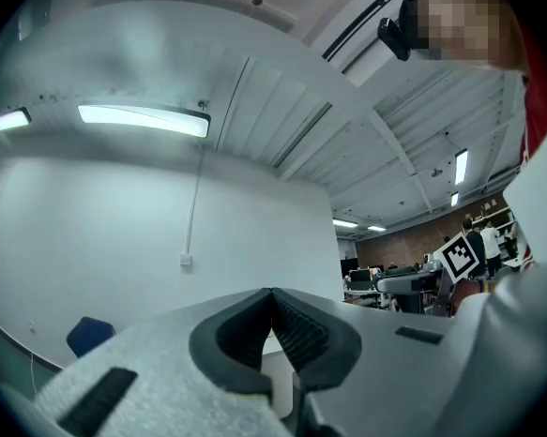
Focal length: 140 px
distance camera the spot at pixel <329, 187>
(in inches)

100.1 inches

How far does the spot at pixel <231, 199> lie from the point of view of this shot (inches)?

57.5 inches

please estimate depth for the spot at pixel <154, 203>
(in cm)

105.7 centimeters

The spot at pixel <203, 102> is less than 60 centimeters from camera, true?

no

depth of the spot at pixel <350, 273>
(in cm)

367.0 centimeters

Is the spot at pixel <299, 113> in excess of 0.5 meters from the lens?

yes

